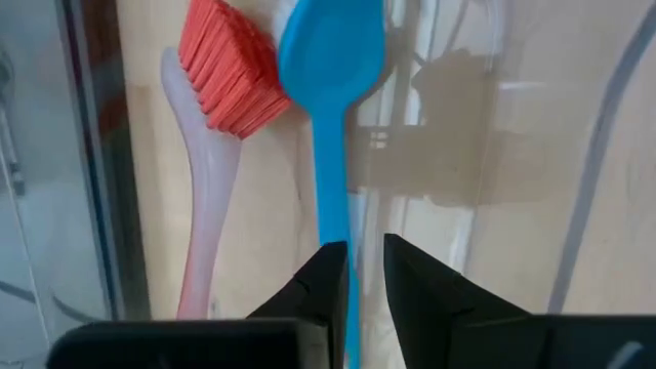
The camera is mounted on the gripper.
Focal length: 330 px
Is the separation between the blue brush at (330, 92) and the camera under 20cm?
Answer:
yes
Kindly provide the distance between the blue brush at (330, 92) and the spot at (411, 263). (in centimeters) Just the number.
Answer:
7.6
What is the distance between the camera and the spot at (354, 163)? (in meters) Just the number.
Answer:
0.153
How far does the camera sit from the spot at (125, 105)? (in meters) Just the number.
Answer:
0.189
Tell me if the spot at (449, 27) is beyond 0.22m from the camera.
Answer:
no
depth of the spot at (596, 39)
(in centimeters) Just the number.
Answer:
11.3
